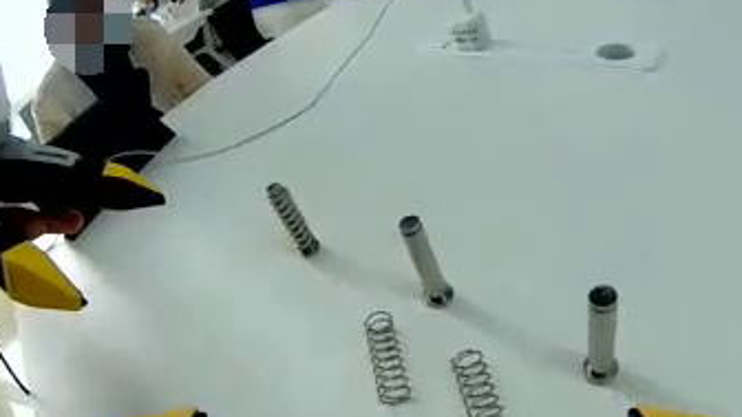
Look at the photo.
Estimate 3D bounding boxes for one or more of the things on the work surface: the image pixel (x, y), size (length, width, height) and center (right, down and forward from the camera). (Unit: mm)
1. metal cylindrical pin: [601, 362], [14, 10, 58], [93, 56, 168] mm
2. metal cylindrical pin: [436, 290], [13, 8, 57], [30, 30, 239] mm

